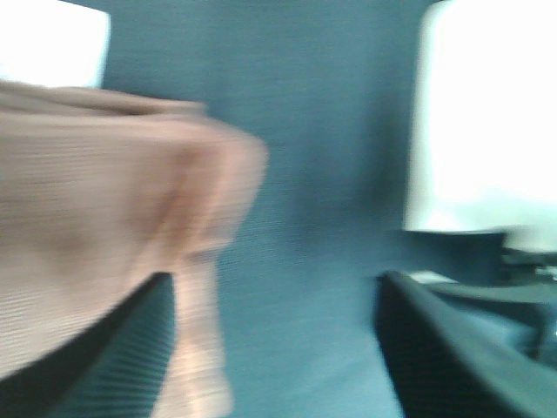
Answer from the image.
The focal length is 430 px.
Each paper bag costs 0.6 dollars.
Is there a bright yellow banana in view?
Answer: No, there isn't
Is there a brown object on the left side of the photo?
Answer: Yes, there is
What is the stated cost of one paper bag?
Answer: Each paper bag costs 0.6 dollars.
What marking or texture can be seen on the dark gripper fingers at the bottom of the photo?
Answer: Parallel ridges or stripes
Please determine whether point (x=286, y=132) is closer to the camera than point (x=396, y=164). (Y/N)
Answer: Y
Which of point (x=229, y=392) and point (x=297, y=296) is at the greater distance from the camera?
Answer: point (x=297, y=296)
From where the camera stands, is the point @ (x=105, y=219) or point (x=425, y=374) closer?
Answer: point (x=425, y=374)
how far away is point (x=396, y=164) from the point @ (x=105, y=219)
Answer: 0.261 m
